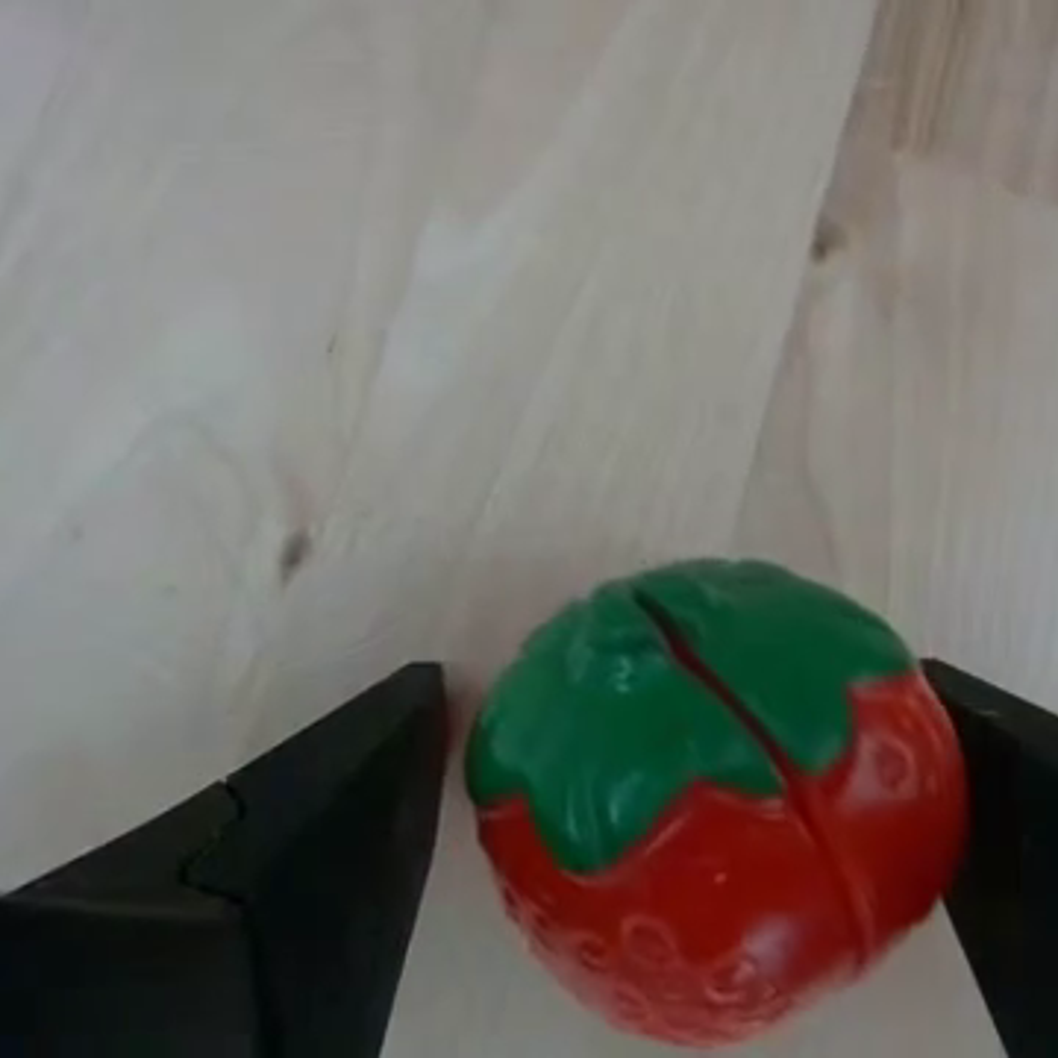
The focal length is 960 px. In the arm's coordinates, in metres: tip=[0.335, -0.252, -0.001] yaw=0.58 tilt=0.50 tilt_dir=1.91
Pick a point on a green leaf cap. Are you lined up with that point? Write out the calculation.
Green leaf cap: pixel (601, 718)
Going straight down, the gripper lands at: (649, 705)
Error right in the picture ≈ -0.010 m
Error up in the picture ≈ -0.001 m
Picture right, in the arm's axes = (cos(yaw), sin(yaw)) = (cos(0.58), sin(0.58)) = (0.836, 0.548)
Picture up, in the arm's axes = (-sin(yaw), cos(yaw)) = (-0.548, 0.836)
Move = error right * picture right + error up * picture up = -0.010 * (0.836, 0.548) + (-0.001) * (-0.548, 0.836) = (-0.008, -0.006) m
Target = tip + move = (0.335, -0.252) + (-0.008, -0.006) = (0.327, -0.258) m
Distance to move = sqrt((-0.008)^2 + (-0.006)^2) = 0.010 m
Lined up (within 0.02 m)? 0.010 < 0.02, so yes
